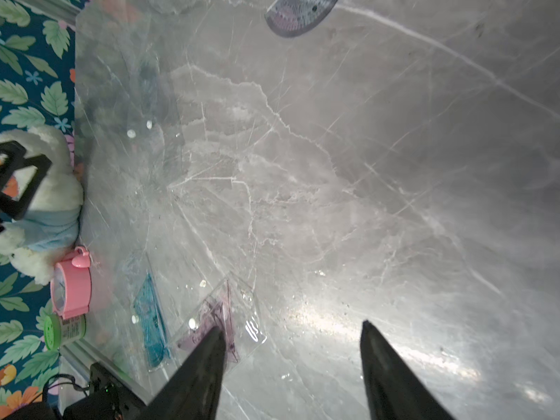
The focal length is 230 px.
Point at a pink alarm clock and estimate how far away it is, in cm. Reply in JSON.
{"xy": [70, 283], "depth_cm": 48.6}
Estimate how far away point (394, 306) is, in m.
0.191
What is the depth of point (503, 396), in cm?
15.6
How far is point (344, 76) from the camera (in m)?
0.215
